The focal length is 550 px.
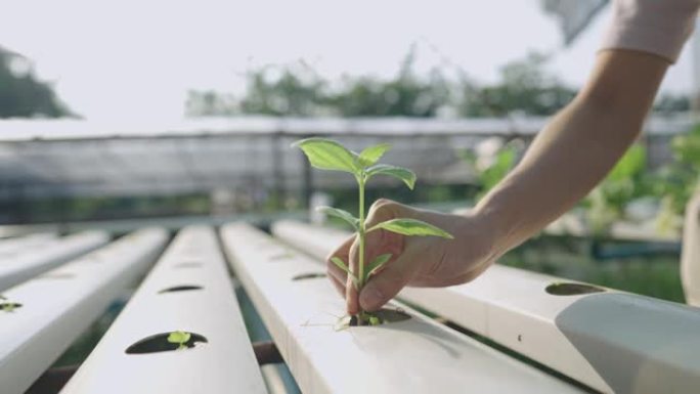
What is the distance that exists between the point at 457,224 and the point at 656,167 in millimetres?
13686

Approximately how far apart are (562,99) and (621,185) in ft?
65.5

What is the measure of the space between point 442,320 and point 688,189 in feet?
11.8

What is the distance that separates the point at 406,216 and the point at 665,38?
555 millimetres

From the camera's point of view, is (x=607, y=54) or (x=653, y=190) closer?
(x=607, y=54)

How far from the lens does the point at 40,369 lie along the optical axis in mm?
771

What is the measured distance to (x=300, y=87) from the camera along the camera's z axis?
971 centimetres

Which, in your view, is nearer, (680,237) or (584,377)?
(584,377)

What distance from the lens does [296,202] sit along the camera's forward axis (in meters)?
9.91

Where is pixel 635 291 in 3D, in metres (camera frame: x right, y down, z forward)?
(1.52, 0.50, 2.94)

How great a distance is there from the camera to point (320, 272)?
1304mm

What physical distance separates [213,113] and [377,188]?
14.0ft

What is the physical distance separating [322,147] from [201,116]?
11.5 m

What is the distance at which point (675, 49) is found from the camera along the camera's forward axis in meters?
0.95

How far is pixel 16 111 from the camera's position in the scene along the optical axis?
1950 centimetres

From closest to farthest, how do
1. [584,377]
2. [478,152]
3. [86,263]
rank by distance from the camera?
[584,377] < [86,263] < [478,152]

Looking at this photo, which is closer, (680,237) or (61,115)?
(680,237)

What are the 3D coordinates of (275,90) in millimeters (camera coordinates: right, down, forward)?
(-1257, -1803, 9367)

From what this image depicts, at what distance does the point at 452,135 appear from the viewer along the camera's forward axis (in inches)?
218

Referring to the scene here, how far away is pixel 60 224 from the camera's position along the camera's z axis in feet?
16.2

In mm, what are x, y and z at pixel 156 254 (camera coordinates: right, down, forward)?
(-929, 274, 2648)

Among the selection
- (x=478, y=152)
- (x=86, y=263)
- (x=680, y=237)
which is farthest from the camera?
(x=478, y=152)

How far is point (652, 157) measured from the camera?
12.9 m
